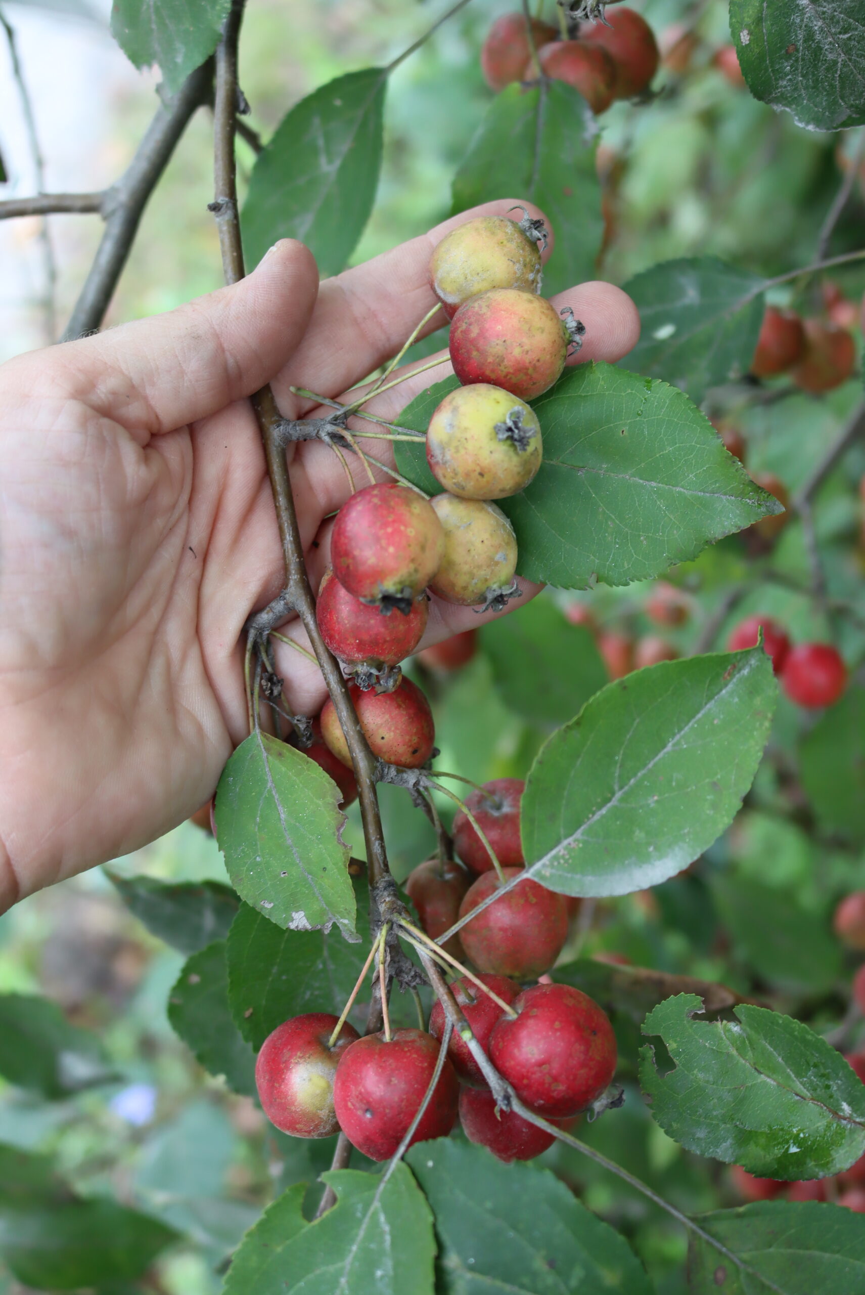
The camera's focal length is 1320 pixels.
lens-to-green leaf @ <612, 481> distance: 28.7 cm
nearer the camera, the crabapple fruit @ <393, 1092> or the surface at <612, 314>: The crabapple fruit @ <393, 1092>
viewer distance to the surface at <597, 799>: 27.2 cm
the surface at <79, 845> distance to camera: 30.0 cm
